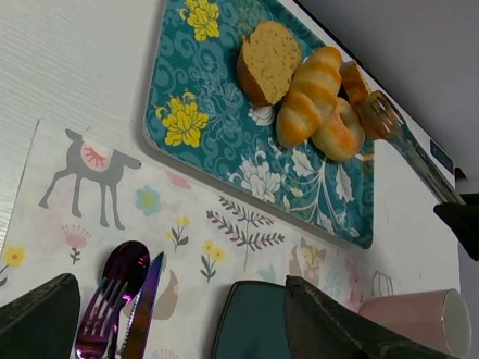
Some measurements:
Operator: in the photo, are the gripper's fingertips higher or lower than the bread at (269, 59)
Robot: lower
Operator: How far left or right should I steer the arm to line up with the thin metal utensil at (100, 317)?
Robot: left: 6.7 centimeters
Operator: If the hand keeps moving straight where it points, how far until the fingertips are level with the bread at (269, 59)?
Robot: 37.2 centimeters
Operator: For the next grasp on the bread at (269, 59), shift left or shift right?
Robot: right
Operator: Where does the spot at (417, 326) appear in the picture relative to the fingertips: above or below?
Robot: below
